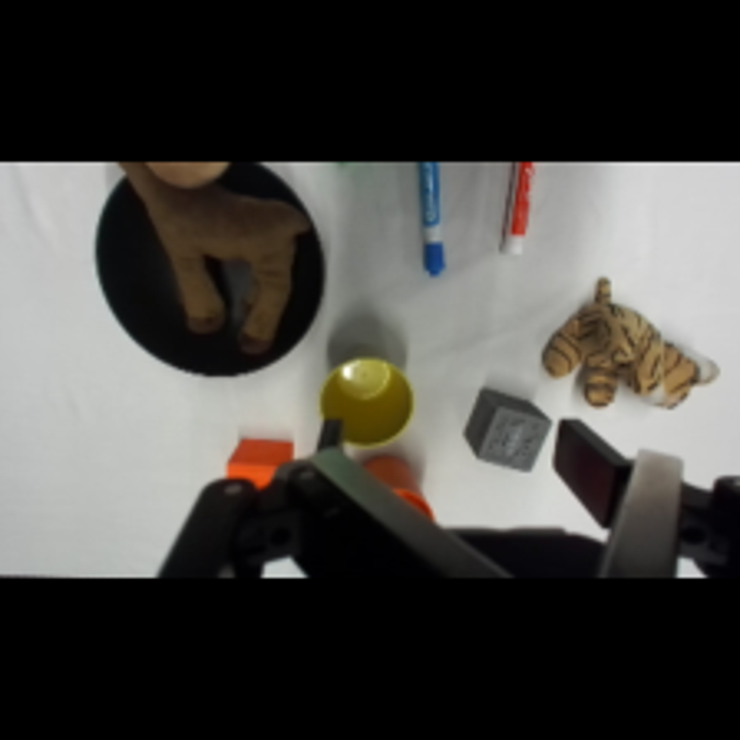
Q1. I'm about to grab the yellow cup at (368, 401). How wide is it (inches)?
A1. 3 inches

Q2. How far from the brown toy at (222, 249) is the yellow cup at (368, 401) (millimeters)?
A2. 198 millimeters

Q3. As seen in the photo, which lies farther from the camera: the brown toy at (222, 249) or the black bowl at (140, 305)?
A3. the black bowl

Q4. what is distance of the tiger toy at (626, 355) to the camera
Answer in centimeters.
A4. 37 centimeters

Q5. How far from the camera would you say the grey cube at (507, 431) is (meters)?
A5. 0.38 meters

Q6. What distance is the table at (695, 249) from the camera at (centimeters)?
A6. 38 centimeters

